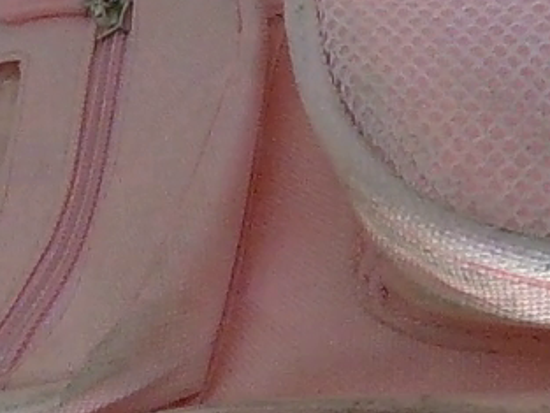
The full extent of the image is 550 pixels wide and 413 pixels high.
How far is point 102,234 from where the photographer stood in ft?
0.414

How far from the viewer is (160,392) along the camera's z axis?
0.106 m

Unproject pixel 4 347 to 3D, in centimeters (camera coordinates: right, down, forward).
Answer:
(-4.6, 2.4, 11.7)

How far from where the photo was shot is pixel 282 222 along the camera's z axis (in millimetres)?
120

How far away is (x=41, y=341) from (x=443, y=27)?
0.080m

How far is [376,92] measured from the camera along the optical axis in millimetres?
90

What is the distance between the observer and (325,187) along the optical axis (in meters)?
0.120

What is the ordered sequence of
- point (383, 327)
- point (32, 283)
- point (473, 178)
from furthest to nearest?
1. point (32, 283)
2. point (383, 327)
3. point (473, 178)

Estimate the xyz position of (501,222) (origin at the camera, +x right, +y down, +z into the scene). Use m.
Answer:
(0.025, 0.002, 0.078)

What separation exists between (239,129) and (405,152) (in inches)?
1.83

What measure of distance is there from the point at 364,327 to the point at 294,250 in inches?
0.75

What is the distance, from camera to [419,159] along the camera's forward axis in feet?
0.278

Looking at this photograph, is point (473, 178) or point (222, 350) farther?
point (222, 350)

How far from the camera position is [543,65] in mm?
87

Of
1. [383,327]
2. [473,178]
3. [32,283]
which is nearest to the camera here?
[473,178]

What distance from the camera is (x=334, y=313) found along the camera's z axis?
108 mm

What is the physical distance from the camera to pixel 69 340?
11.3 cm

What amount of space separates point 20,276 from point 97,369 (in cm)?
3.2

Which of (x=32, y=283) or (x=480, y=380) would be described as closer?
(x=480, y=380)

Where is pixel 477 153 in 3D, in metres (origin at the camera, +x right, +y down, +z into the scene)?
(0.024, -0.006, 0.083)

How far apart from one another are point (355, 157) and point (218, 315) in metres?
0.040
